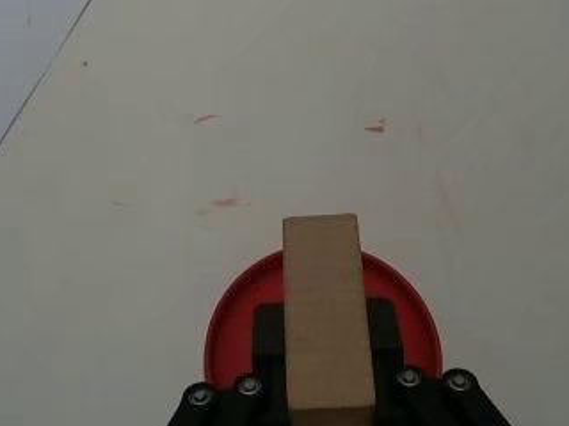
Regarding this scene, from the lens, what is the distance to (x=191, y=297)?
209mm

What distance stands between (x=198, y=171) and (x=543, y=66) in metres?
0.135

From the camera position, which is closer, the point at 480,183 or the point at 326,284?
the point at 326,284

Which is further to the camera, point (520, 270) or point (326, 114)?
point (326, 114)

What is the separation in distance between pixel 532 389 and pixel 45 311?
0.140 meters

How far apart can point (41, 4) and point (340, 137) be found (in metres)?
0.125

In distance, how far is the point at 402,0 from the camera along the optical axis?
269 millimetres

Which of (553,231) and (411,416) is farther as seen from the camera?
(553,231)

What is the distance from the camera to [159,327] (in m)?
0.205

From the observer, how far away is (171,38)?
0.256 meters

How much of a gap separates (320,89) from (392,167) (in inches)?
1.56

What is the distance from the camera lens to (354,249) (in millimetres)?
169

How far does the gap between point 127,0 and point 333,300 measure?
160 millimetres

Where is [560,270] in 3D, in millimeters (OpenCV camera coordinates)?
(86, 18, 218)

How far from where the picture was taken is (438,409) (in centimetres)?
14.5

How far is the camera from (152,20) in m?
0.259

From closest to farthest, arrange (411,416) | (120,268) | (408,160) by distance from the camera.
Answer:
(411,416) < (120,268) < (408,160)

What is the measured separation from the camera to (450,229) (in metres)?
0.223

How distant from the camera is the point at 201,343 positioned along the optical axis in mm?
203

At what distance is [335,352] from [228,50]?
137mm

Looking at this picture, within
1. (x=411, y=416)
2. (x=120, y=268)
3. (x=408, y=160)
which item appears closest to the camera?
(x=411, y=416)

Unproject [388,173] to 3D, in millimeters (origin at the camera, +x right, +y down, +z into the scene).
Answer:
(35, -14, 232)

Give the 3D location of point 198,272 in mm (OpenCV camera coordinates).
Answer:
(-26, 17, 213)
